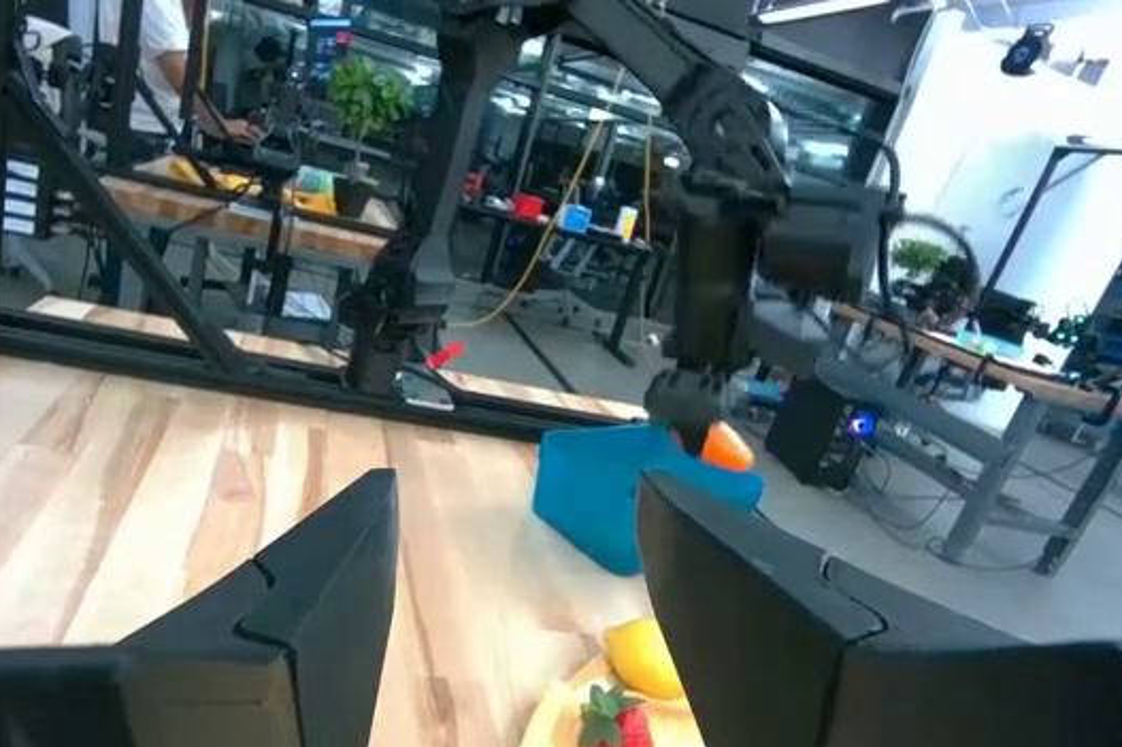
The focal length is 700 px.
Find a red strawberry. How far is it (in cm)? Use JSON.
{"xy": [622, 731], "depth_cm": 33.9}
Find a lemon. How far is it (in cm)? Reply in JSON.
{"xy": [635, 645], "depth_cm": 41.2}
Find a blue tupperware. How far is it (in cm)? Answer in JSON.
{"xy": [597, 524], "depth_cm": 53.3}
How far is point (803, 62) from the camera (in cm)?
474.8
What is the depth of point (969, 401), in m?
3.38
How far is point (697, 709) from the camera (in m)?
0.09
